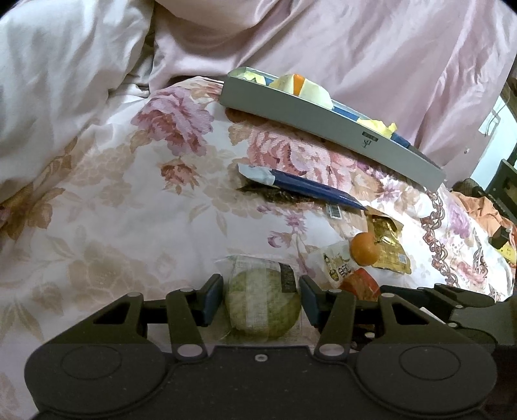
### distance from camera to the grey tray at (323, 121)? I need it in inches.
9.9 inches.

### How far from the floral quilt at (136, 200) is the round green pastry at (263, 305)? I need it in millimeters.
146 millimeters.

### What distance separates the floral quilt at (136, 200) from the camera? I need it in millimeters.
194 millimeters.

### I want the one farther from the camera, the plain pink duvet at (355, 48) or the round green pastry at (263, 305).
The plain pink duvet.

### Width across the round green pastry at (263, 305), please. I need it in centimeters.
4.2 centimeters.

